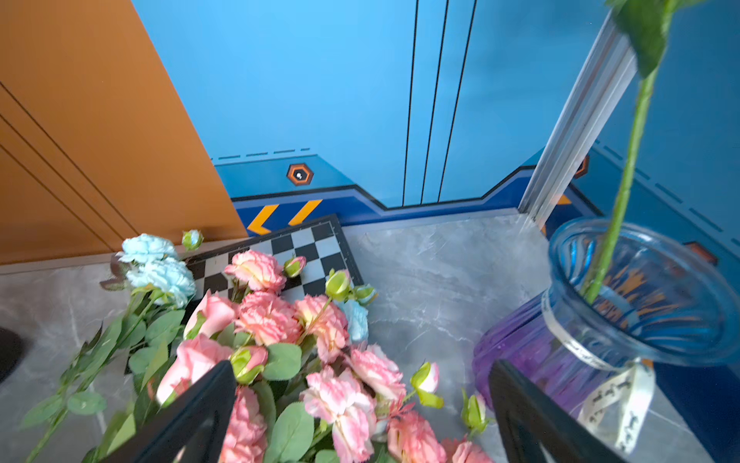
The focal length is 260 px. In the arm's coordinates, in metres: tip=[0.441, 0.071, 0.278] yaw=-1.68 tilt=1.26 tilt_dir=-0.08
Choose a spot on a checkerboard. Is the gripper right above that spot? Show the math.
Checkerboard: pixel (314, 240)
Where the gripper would land: (378, 455)
Error right in the image ≈ -0.101 m
Error up in the image ≈ 0.271 m
Image right, in the arm's axes = (cos(yaw), sin(yaw)) = (cos(-1.68), sin(-1.68)) = (-0.109, -0.994)
Image up, in the arm's axes = (-sin(yaw), cos(yaw)) = (0.994, -0.109)
Move = error right * image right + error up * image up = -0.101 * (-0.109, -0.994) + 0.271 * (0.994, -0.109) = (0.280, 0.071) m
New position = tip + move = (0.441, 0.071) + (0.280, 0.071) = (0.721, 0.142) m
Distance to move = sqrt(0.280^2 + 0.071^2) = 0.289 m
Lined up (within 0.02 m)? 0.289 >= 0.02, so no
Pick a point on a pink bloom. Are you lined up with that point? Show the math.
Pink bloom: pixel (266, 319)
Where the gripper would land: (378, 455)
Error right in the image ≈ -0.104 m
Error up in the image ≈ 0.086 m
Image right, in the arm's axes = (cos(yaw), sin(yaw)) = (cos(-1.68), sin(-1.68)) = (-0.109, -0.994)
Image up, in the arm's axes = (-sin(yaw), cos(yaw)) = (0.994, -0.109)
Move = error right * image right + error up * image up = -0.104 * (-0.109, -0.994) + 0.086 * (0.994, -0.109) = (0.097, 0.094) m
New position = tip + move = (0.441, 0.071) + (0.097, 0.094) = (0.538, 0.165) m
Distance to move = sqrt(0.097^2 + 0.094^2) = 0.135 m
Lined up (within 0.02 m)? 0.135 >= 0.02, so no
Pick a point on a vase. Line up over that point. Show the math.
Vase: pixel (664, 311)
Where the gripper would land: (378, 455)
Error right in the image ≈ 0.204 m
Error up in the image ≈ 0.060 m
Image right, in the arm's axes = (cos(yaw), sin(yaw)) = (cos(-1.68), sin(-1.68)) = (-0.109, -0.994)
Image up, in the arm's axes = (-sin(yaw), cos(yaw)) = (0.994, -0.109)
Move = error right * image right + error up * image up = 0.204 * (-0.109, -0.994) + 0.060 * (0.994, -0.109) = (0.037, -0.209) m
New position = tip + move = (0.441, 0.071) + (0.037, -0.209) = (0.478, -0.138) m
Distance to move = sqrt(0.037^2 + (-0.209)^2) = 0.212 m
Lined up to begin with (within 0.02 m)? 0.212 >= 0.02, so no
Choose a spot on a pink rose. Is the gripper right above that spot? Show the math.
Pink rose: pixel (255, 267)
Where the gripper would land: (378, 455)
Error right in the image ≈ -0.151 m
Error up in the image ≈ 0.171 m
Image right, in the arm's axes = (cos(yaw), sin(yaw)) = (cos(-1.68), sin(-1.68)) = (-0.109, -0.994)
Image up, in the arm's axes = (-sin(yaw), cos(yaw)) = (0.994, -0.109)
Move = error right * image right + error up * image up = -0.151 * (-0.109, -0.994) + 0.171 * (0.994, -0.109) = (0.186, 0.131) m
New position = tip + move = (0.441, 0.071) + (0.186, 0.131) = (0.627, 0.202) m
Distance to move = sqrt(0.186^2 + 0.131^2) = 0.228 m
Lined up (within 0.02 m)? 0.228 >= 0.02, so no
